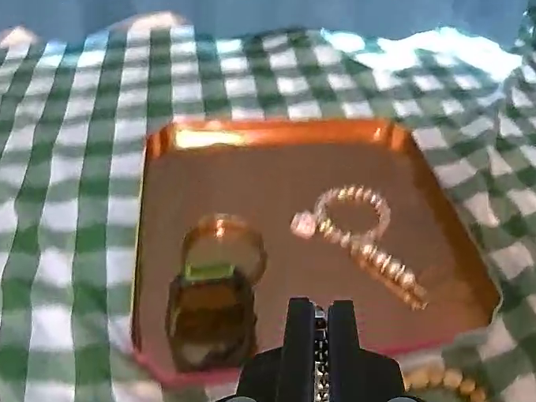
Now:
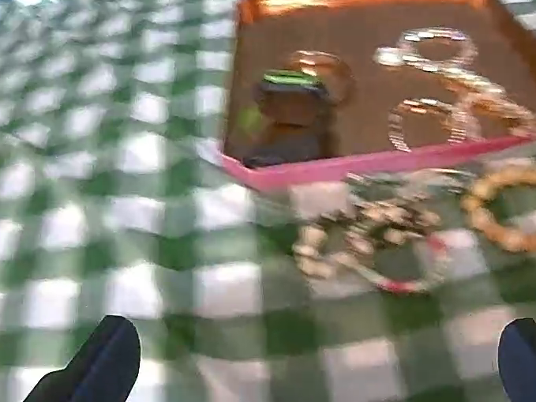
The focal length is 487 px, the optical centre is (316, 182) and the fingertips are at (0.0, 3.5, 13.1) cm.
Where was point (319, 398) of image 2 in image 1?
out of view
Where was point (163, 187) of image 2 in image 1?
[72, 373]
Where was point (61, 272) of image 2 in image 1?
out of view
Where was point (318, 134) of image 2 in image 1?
[228, 325]
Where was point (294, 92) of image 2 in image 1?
[210, 286]
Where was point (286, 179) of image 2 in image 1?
[197, 381]
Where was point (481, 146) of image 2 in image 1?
[393, 349]
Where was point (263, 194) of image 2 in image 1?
[173, 391]
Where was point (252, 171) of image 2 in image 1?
[164, 371]
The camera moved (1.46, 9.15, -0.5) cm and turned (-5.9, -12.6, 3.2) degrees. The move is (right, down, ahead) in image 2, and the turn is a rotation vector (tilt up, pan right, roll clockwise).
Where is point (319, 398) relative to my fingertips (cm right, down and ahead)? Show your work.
Same point in image 1: out of view, so can't triangulate
Estimated depth ~ 20.1 cm
Right of the camera ~ 0.1 cm
Down from the camera ~ 9.6 cm
Offset = (right, down, depth) - fingertips = (0.1, 9.6, 20.1) - (0.0, 3.5, 13.1) = (0.1, 6.1, 7.0) cm
Between the fingers? no
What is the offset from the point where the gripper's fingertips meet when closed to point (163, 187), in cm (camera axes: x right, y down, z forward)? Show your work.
Same point in image 1: (72, 373)
Lens distortion: too large to triangulate
Estimated depth ~ 29.6 cm
Right of the camera ~ -9.7 cm
Down from the camera ~ 0.3 cm
Offset = (right, down, depth) - fingertips = (-9.7, 0.3, 29.6) - (0.0, 3.5, 13.1) = (-9.7, -3.2, 16.5) cm
Between the fingers? no
